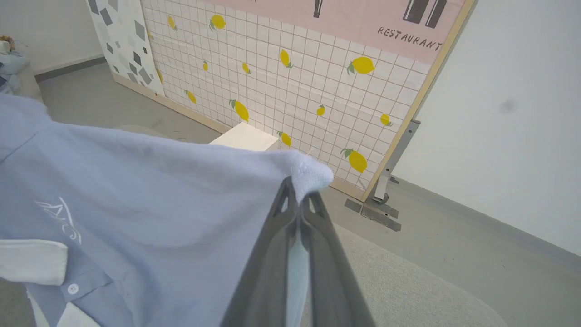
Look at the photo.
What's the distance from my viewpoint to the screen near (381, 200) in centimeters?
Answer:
95.0 centimetres
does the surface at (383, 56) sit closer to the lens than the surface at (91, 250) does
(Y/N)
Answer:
N
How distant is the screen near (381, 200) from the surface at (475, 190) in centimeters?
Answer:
38.7 centimetres
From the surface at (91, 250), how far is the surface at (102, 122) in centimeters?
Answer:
130.7 centimetres
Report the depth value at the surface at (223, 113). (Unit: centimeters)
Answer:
113.3 centimetres
